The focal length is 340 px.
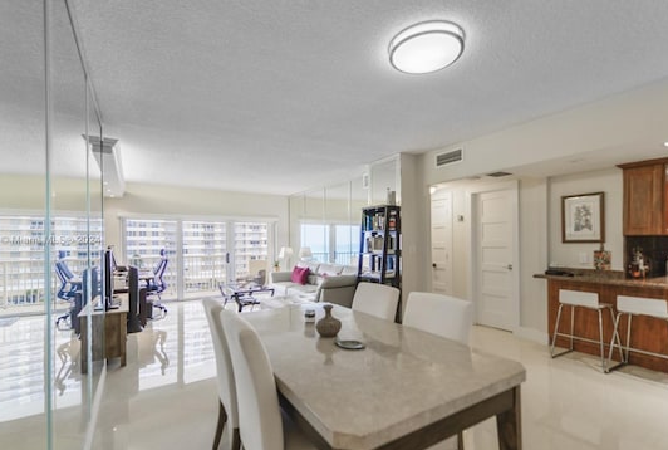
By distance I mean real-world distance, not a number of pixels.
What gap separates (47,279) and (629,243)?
4.97 meters

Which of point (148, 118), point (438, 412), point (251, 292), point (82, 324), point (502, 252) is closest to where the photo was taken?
point (438, 412)

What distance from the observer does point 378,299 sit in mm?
2588

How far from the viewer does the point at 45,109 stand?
1550 mm

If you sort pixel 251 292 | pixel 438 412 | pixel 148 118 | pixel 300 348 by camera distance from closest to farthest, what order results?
pixel 438 412 → pixel 300 348 → pixel 148 118 → pixel 251 292

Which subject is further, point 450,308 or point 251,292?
point 251,292

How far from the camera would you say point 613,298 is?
11.4 feet

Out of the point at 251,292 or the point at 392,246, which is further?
the point at 251,292

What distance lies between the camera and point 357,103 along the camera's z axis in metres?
3.03

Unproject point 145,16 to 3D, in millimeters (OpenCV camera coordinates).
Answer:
(-1030, -1131, 1934)

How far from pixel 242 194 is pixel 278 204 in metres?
0.89

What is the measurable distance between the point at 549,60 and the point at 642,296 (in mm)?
2634

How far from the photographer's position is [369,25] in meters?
1.98

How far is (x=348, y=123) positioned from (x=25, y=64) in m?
2.53

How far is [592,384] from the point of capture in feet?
9.48

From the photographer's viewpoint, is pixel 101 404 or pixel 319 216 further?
pixel 319 216

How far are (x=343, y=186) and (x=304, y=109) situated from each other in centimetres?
360

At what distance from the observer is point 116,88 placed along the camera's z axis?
9.05 ft

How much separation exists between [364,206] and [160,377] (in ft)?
11.8

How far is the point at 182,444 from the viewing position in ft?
7.07

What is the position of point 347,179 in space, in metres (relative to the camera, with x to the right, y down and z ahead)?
(0.26, -0.85, 6.39)

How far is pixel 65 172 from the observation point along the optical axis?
1898 millimetres

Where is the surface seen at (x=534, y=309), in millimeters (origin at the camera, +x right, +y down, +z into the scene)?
(2574, 1093, 4236)
